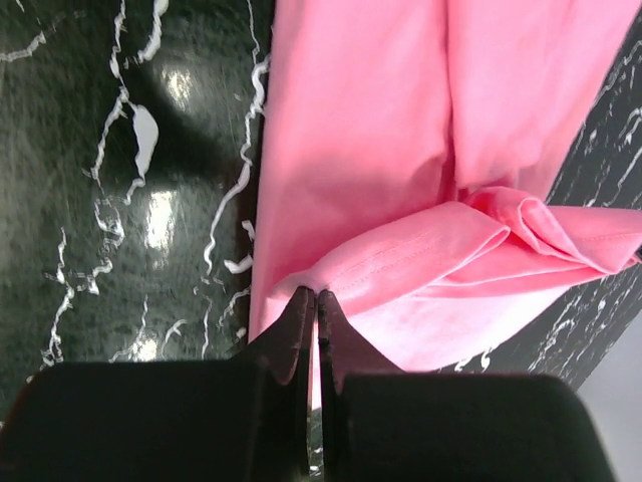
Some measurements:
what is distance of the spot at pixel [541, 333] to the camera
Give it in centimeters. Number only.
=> 46.5
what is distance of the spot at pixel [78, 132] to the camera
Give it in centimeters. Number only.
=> 13.8
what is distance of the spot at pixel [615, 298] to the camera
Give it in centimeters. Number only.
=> 53.2
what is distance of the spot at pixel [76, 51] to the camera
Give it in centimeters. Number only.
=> 12.6
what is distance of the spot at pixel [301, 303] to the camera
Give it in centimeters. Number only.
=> 12.0
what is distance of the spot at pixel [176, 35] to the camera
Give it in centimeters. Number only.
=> 13.6
